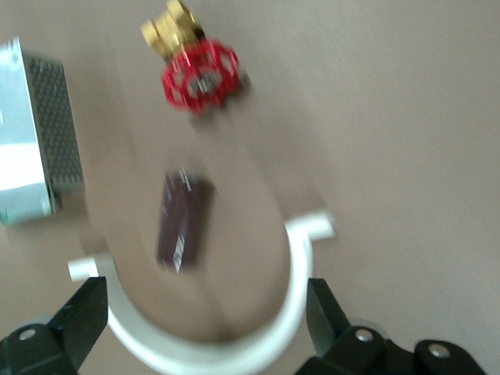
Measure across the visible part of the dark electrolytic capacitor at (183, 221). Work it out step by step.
Real size ≈ 3.3 cm
Edges: (161, 216), (205, 226)
Size in the image = sqrt((205 - 161)^2 + (226 - 216)^2) = 45 px
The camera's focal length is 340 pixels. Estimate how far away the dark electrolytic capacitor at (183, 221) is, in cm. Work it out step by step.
Depth = focal length * real size / size in the image = 340 * 3.3 / 45 = 24.9 cm
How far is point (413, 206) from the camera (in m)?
0.202
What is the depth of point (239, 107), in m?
0.235
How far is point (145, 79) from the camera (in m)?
0.258
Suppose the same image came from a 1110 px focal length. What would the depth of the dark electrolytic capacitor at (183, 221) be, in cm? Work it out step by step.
Depth = focal length * real size / size in the image = 1110 * 3.3 / 45 = 81.4 cm
